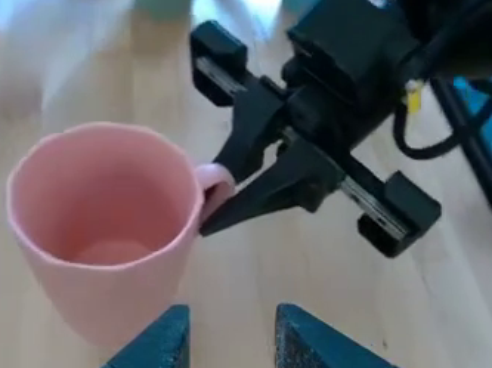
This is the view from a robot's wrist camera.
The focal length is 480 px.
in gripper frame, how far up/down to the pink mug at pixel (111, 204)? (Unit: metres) down 0.023
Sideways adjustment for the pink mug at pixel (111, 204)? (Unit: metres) left 0.055
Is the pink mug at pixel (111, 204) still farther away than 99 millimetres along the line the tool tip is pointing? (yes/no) Yes
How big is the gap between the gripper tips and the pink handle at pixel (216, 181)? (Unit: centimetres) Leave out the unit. 16.1
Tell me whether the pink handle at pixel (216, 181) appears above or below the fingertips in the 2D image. Above
